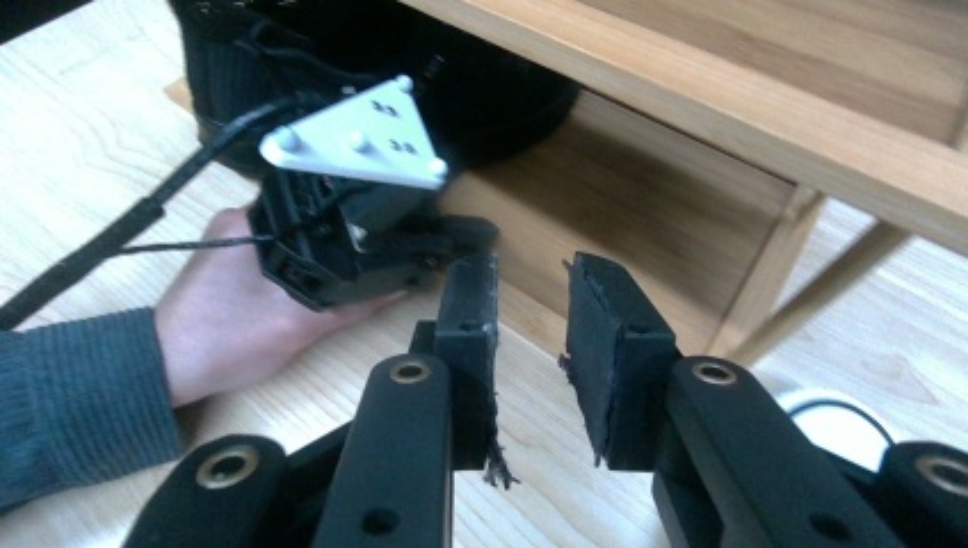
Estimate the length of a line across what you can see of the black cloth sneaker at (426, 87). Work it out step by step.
Real size ≈ 25.7 cm
Opposite edges: (185, 55), (570, 107)
Size in the image = √((570 - 185)² + (107 - 55)²) = 388 px
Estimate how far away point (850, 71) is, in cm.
13.2
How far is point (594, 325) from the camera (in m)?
0.087
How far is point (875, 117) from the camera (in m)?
0.123
